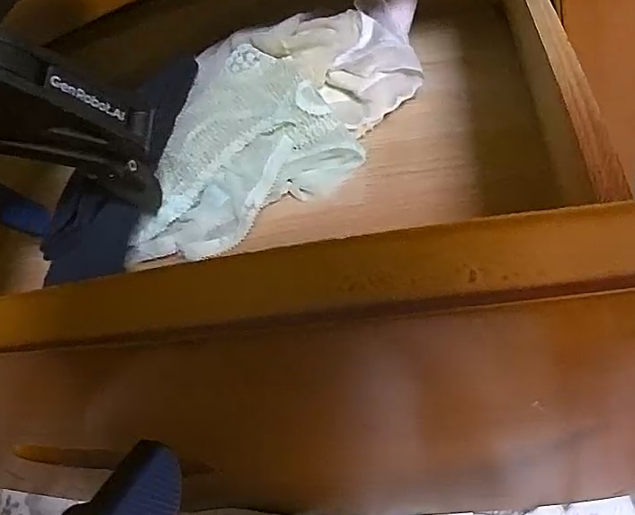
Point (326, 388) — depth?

11.2 centimetres

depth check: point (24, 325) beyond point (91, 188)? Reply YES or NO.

NO

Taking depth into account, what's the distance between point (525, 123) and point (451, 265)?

18.8 centimetres

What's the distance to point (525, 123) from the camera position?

24.7 centimetres

